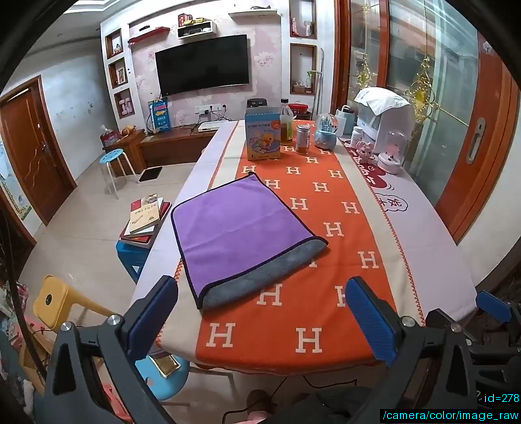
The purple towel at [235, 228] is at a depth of 47.5 centimetres.
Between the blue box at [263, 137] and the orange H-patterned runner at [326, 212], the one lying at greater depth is the blue box.
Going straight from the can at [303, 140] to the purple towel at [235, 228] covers 46.0 centimetres.
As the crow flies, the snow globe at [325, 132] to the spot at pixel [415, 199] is 44.5 centimetres.
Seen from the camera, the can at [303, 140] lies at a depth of 70.7 centimetres.
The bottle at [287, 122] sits 74.2 centimetres from the camera.
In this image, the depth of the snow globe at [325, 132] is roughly 74.0 centimetres.
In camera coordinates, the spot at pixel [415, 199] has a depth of 55.7 centimetres.
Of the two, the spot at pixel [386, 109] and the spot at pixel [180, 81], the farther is the spot at pixel [180, 81].
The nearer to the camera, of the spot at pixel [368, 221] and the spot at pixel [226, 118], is the spot at pixel [368, 221].
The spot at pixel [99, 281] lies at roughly 116.0 centimetres from the camera.
